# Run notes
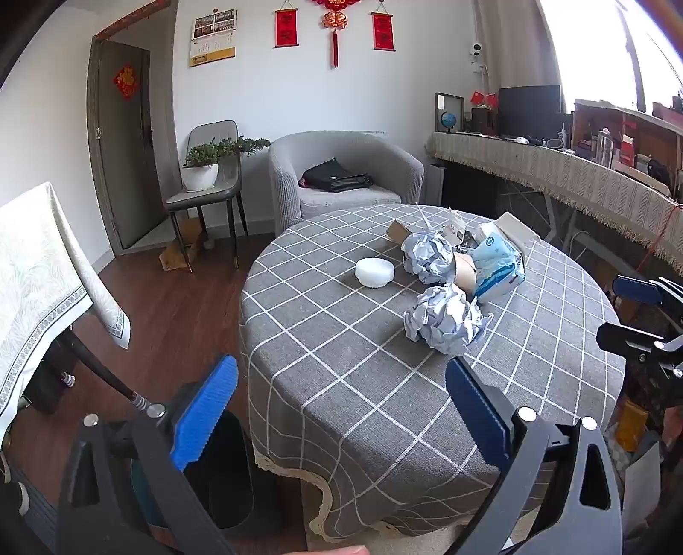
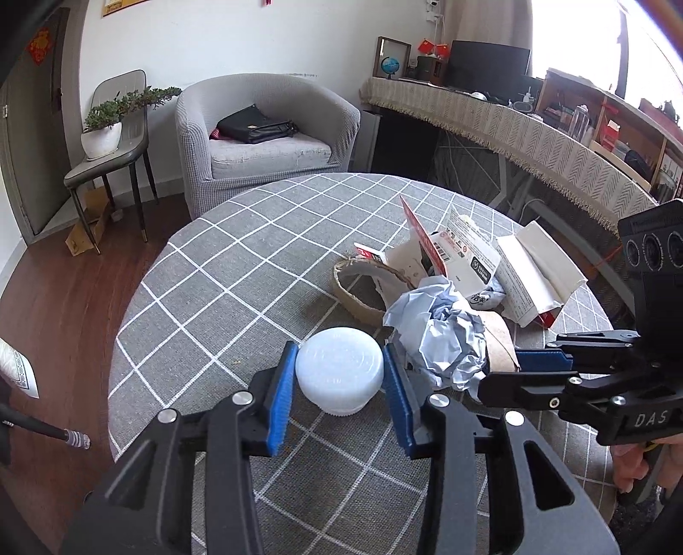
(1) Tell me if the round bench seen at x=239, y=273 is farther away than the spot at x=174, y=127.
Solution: no
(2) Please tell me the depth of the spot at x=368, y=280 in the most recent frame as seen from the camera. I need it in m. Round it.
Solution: approx. 0.19 metres
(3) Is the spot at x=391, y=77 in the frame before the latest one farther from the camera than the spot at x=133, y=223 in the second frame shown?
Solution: yes
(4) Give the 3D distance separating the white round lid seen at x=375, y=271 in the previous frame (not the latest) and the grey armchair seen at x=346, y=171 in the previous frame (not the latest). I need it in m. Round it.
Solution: approx. 1.29 metres
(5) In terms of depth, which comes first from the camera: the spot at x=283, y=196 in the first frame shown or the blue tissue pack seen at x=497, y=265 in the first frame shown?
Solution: the blue tissue pack seen at x=497, y=265 in the first frame shown
